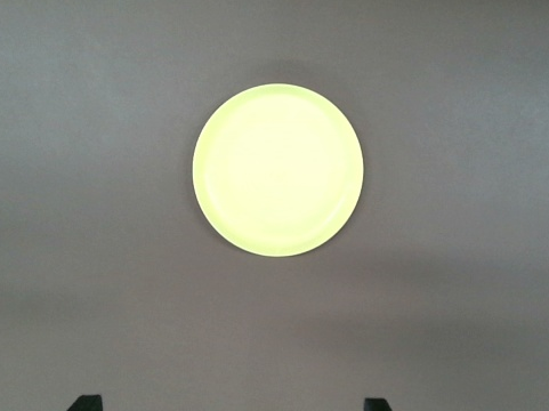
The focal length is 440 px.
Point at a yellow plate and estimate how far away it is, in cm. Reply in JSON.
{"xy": [279, 161], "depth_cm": 49.1}
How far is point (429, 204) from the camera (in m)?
0.502
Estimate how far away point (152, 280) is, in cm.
51.9
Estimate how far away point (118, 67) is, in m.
0.481
